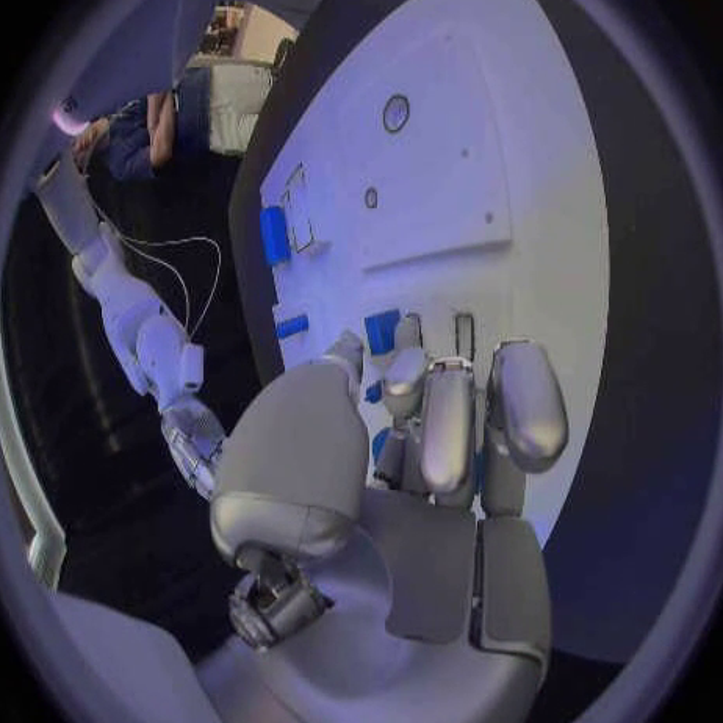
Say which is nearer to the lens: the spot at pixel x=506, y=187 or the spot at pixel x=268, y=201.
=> spot at pixel x=506, y=187
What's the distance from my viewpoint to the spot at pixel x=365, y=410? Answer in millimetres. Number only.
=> 226
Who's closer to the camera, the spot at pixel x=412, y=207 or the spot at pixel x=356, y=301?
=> spot at pixel x=412, y=207
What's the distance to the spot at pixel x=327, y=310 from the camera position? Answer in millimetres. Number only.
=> 219
